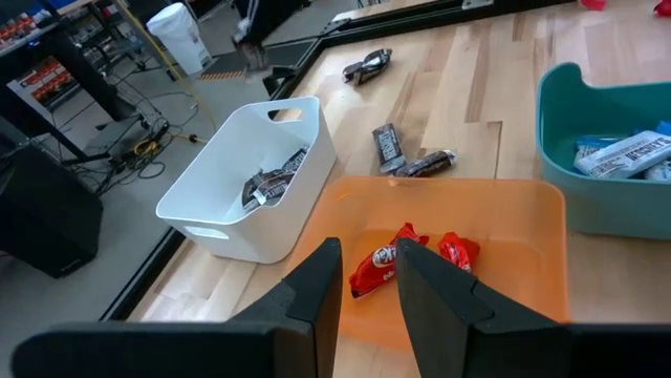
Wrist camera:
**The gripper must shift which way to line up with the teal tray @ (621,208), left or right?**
That's right.

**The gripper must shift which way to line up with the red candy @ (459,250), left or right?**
That's right.

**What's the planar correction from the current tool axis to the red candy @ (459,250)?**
The gripper should go 8.5 centimeters right and 7.9 centimeters down.

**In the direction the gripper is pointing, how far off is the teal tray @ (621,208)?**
About 10.9 centimeters.

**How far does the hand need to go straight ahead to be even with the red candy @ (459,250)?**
14.0 centimeters more.

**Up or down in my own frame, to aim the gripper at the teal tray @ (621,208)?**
The gripper should go down.

